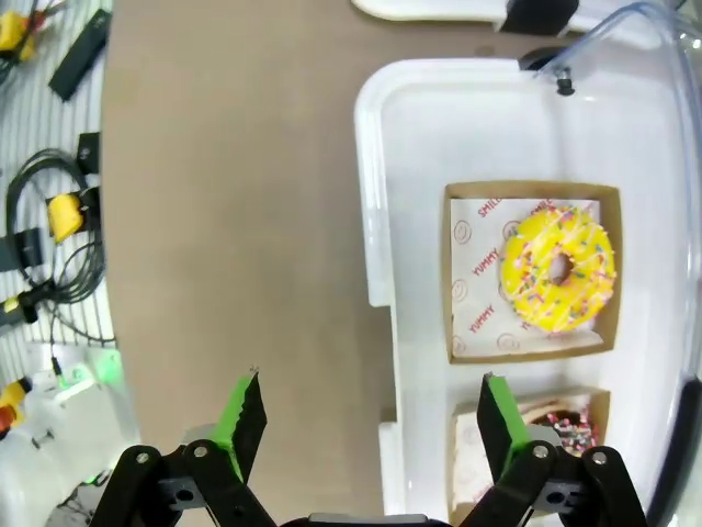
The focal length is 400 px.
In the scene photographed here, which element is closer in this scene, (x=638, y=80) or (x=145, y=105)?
(x=638, y=80)

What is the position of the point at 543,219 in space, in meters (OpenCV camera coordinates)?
(0.138, -0.038, 0.264)

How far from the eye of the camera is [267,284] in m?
0.321

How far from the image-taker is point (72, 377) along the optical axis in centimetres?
47.6

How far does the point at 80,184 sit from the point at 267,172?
0.335 metres

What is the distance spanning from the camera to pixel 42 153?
1.471 feet

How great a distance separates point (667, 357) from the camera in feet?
0.939

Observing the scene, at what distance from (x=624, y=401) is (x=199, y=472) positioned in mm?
371

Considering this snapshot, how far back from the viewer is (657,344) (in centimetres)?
28.8

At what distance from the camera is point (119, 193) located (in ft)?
1.056

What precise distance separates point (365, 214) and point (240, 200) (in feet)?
0.353

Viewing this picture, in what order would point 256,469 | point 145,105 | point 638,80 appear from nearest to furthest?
1. point 638,80
2. point 145,105
3. point 256,469

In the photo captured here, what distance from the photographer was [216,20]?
0.960ft

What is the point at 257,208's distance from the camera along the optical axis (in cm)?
31.3

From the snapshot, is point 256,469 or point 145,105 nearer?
point 145,105

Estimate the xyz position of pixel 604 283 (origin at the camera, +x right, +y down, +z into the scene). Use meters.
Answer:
(0.190, 0.009, 0.259)

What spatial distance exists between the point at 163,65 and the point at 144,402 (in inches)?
12.82

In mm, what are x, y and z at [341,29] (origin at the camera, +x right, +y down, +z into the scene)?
(-9, -200, 286)

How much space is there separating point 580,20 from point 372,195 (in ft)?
0.774

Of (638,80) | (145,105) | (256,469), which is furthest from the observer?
(256,469)

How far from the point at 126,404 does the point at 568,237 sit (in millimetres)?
596

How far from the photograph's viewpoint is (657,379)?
0.956 feet

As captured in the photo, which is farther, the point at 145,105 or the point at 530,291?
the point at 145,105
